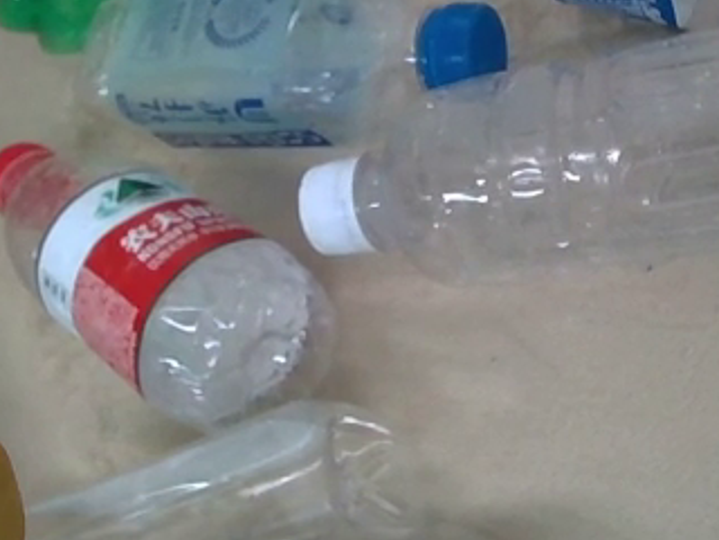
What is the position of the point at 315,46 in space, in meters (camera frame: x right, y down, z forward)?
(-0.014, -0.074, 0.289)

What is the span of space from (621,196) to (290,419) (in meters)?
0.107

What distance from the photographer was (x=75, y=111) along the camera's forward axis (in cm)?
41.6

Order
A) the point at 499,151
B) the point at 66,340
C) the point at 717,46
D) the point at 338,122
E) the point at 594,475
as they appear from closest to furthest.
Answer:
1. the point at 717,46
2. the point at 499,151
3. the point at 594,475
4. the point at 338,122
5. the point at 66,340

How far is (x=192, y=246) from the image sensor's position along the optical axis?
274mm

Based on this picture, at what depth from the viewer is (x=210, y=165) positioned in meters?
0.364

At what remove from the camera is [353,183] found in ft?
0.888

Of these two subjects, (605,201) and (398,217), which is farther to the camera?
(398,217)

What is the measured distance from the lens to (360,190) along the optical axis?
0.269m

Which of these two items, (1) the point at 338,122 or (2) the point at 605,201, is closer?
(2) the point at 605,201

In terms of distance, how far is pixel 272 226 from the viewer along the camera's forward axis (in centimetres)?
34.0

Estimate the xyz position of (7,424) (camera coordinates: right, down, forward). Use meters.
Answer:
(-0.141, 0.061, 0.382)

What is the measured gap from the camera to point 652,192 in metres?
0.217

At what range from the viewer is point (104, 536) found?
264mm

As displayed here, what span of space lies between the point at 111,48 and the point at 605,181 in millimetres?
199

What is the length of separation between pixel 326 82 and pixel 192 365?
0.099 metres

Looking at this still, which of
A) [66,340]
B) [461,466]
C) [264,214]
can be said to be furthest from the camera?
[66,340]

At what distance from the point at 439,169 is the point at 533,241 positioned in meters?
0.033

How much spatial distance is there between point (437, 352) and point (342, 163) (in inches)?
2.73

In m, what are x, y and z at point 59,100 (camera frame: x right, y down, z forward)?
(-0.140, -0.080, 0.424)

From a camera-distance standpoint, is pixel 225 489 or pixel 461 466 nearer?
pixel 225 489

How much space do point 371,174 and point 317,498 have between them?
9.2 centimetres

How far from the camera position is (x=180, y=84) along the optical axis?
0.310 m
